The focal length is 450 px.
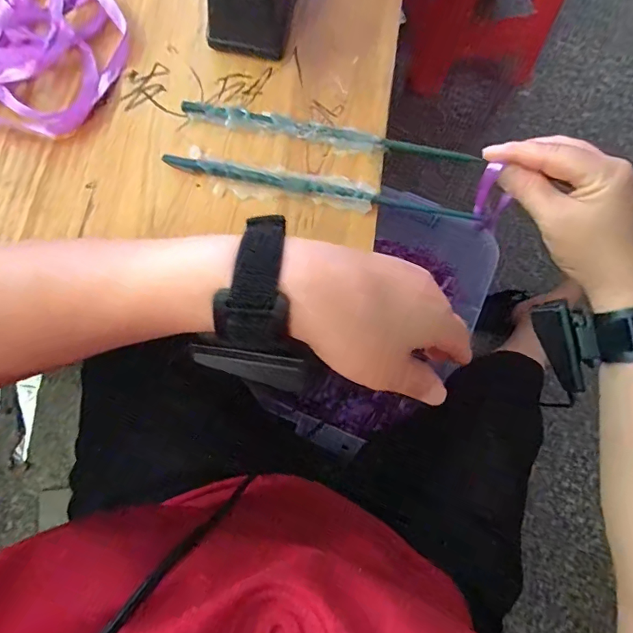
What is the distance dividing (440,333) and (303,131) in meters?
0.187

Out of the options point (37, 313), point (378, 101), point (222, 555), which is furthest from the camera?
point (378, 101)

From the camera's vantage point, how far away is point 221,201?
32.1 centimetres

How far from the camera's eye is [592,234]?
1.000 ft

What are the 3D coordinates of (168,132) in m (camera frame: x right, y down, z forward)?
(-0.110, -0.137, 0.333)

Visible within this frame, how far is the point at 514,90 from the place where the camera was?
1.222m

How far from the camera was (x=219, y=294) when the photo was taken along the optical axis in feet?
0.664

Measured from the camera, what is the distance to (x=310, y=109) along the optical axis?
34.6 centimetres

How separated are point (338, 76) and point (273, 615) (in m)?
0.369

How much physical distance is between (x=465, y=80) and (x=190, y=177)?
1.139 meters

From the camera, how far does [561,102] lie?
50.08 inches

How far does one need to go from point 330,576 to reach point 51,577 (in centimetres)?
14.2

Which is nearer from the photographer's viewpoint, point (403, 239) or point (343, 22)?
point (343, 22)

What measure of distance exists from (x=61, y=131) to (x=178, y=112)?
0.086m

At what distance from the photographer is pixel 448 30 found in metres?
1.113

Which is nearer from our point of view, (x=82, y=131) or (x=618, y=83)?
(x=82, y=131)

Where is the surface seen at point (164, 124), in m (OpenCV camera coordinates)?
(-0.114, -0.144, 0.336)

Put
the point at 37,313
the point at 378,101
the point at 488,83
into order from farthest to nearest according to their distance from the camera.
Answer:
1. the point at 488,83
2. the point at 378,101
3. the point at 37,313

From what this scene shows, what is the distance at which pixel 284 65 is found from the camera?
35.9 cm

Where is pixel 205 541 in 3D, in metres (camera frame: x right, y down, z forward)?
(-0.065, 0.131, 0.261)

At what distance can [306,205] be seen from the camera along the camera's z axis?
0.325 meters

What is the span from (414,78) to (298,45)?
949mm

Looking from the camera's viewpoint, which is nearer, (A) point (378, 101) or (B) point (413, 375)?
(B) point (413, 375)
